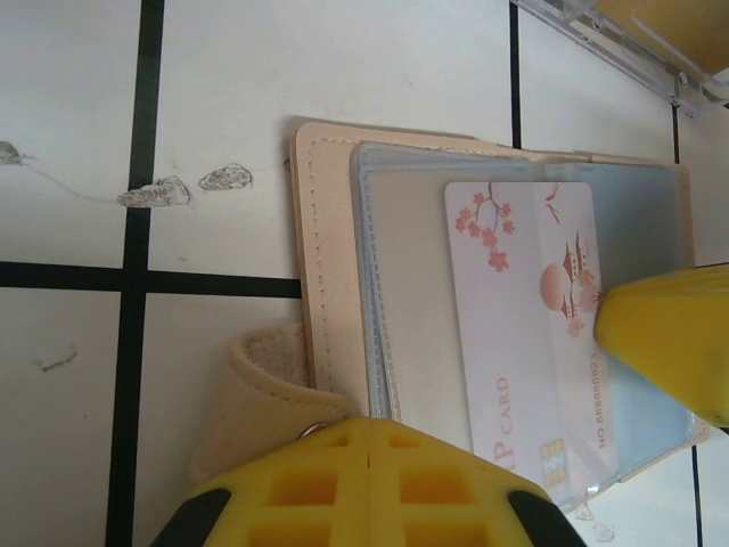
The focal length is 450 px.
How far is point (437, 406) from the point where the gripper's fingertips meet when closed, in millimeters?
18

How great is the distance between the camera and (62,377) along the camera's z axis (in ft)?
0.23

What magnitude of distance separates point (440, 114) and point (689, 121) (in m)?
0.15

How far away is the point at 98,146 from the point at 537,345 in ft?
0.36

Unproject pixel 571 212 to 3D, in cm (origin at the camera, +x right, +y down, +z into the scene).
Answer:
(6.2, -1.9, 13.3)

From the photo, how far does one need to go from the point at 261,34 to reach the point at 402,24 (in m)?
0.04

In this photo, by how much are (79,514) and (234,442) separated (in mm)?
25

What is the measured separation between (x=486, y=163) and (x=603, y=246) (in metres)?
0.05

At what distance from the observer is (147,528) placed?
76 mm

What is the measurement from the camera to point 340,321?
0.09 meters

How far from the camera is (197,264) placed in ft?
0.27

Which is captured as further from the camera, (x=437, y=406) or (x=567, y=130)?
(x=567, y=130)

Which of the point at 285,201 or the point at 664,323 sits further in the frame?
the point at 664,323

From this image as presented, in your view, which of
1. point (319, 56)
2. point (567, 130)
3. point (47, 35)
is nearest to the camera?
point (47, 35)

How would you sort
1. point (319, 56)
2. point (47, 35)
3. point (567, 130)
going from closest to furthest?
point (47, 35)
point (319, 56)
point (567, 130)

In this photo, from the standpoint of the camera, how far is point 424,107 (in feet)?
0.38

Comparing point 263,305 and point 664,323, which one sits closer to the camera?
point 263,305

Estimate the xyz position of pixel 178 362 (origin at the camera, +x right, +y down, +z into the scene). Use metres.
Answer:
(-0.033, 0.016, 0.081)

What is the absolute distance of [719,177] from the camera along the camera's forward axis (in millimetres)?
206

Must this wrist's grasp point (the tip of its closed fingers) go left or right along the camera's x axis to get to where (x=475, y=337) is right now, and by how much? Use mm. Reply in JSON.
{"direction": "right", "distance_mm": 26}

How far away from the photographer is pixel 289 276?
0.09 m

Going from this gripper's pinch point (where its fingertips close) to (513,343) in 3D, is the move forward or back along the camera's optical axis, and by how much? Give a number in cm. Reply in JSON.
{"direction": "forward", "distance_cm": 2.1}

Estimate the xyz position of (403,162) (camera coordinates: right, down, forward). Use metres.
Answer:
(0.010, -0.027, 0.108)

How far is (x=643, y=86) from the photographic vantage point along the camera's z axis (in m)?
0.18

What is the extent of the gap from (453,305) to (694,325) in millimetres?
58

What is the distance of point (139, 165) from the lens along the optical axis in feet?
0.26

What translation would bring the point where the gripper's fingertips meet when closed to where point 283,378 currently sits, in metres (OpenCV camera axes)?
(-0.017, -0.014, -0.005)
